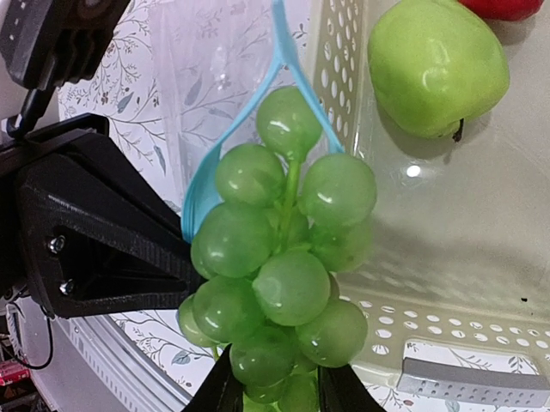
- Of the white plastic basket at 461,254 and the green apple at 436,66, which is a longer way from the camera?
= white plastic basket
